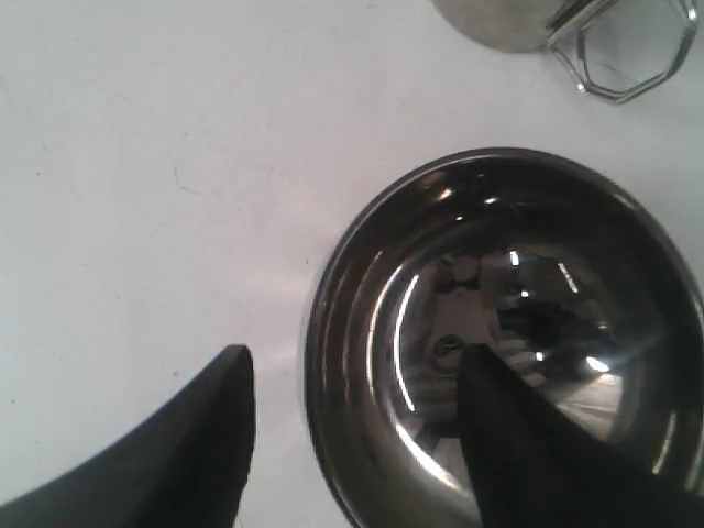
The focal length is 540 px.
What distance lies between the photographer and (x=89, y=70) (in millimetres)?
191

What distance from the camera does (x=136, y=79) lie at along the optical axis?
19.4 cm

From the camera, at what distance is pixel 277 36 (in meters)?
0.21

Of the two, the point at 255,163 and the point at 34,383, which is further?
the point at 255,163

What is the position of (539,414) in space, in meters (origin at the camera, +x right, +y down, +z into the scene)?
(0.030, 0.028, 0.087)

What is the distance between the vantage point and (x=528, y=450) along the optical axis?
0.08 metres

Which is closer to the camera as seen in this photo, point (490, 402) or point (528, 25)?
point (490, 402)

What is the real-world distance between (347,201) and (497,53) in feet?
0.31

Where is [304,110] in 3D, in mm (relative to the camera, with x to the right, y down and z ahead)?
(-18, -49, 207)

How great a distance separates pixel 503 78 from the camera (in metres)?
0.23

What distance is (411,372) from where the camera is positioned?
19.1cm

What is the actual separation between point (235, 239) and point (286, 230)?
0.060 ft

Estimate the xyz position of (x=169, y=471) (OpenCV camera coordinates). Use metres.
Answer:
(-0.023, 0.030, 0.071)

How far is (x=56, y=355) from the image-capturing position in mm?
173

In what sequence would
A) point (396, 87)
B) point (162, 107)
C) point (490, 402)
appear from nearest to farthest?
point (490, 402), point (162, 107), point (396, 87)

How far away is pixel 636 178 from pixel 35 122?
23.7 centimetres

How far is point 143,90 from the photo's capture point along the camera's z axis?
0.637ft

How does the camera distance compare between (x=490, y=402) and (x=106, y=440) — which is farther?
(x=106, y=440)

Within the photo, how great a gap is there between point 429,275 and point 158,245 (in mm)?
95

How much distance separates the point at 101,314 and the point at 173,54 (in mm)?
96

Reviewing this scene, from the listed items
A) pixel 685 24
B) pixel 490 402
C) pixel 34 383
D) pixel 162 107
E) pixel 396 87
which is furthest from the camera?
pixel 685 24

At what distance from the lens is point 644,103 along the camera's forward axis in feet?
0.81

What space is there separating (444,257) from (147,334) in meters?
0.10
